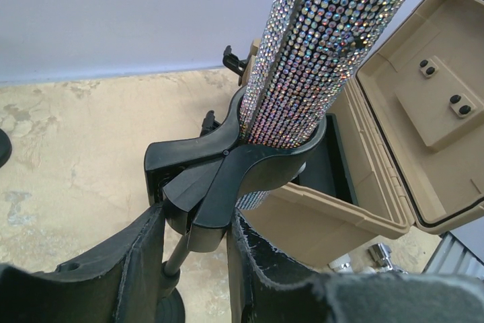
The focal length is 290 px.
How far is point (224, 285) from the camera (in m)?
0.418
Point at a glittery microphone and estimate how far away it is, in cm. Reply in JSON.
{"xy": [321, 33], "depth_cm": 9.2}
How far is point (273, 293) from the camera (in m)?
0.043
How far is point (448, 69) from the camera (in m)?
0.456
